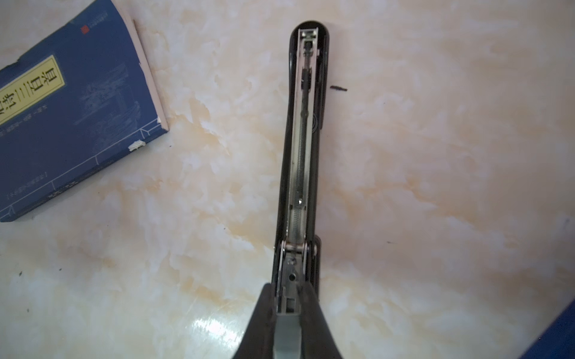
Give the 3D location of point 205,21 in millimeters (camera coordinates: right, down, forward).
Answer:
(-75, -139, 188)

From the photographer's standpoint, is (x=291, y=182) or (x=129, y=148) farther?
(x=129, y=148)

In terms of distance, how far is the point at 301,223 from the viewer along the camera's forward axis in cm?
12.4

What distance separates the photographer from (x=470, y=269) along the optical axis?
126mm

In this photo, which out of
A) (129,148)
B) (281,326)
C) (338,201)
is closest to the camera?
(281,326)

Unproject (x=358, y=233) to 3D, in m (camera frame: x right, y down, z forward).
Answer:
(0.051, 0.035, 0.140)

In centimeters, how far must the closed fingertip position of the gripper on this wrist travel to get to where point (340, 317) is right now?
6.7

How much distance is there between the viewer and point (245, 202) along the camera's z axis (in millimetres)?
158

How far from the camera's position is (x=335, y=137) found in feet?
0.498

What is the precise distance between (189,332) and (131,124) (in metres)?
0.168

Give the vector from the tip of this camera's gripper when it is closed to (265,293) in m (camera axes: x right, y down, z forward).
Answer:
(-0.007, -0.005, -0.009)

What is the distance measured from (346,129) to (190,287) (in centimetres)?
16.6

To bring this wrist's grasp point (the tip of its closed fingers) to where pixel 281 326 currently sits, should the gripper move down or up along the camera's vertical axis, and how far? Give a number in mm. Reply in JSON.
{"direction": "down", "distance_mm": 34}

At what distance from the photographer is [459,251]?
0.128 metres

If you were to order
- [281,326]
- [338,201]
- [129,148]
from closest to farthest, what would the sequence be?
[281,326] → [338,201] → [129,148]

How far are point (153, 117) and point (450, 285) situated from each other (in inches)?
9.81

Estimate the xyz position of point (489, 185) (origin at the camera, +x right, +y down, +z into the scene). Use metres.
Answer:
(0.132, 0.003, 0.130)

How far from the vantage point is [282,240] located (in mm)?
125

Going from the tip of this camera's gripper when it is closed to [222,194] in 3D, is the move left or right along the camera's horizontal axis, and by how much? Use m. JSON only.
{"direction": "left", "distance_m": 0.050}

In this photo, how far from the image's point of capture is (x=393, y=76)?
15.0cm

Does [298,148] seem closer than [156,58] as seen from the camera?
Yes

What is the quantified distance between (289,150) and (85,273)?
0.207 metres

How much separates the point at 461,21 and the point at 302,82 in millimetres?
127

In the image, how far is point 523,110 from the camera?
0.433 feet

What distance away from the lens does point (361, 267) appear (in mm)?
137

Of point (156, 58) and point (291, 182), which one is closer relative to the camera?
point (291, 182)

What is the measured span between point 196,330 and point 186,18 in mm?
257
